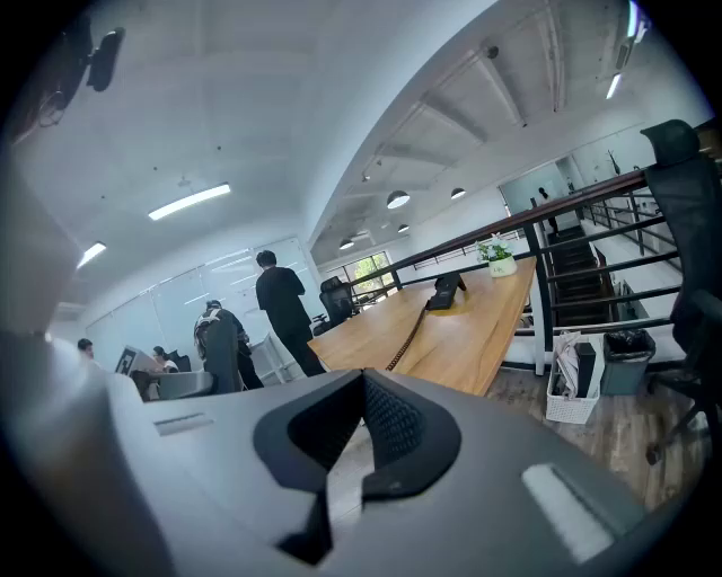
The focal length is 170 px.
lens-to-pixel (327, 295) distance = 2.59 m
true distance pixel (504, 397) to pixel (281, 165) = 4.21 m
pixel (504, 397) depth value = 0.76 m
farther of pixel (281, 165) and pixel (460, 191) = pixel (460, 191)
